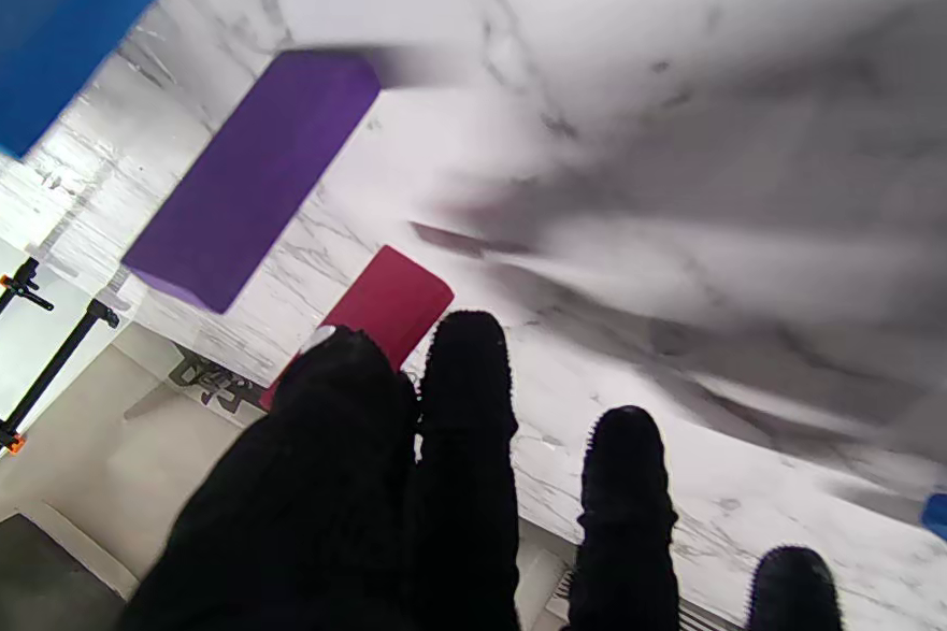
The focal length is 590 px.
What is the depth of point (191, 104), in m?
0.129
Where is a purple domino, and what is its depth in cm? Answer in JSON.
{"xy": [206, 239], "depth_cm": 8.0}
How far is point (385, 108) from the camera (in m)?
0.094
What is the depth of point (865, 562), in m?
0.178
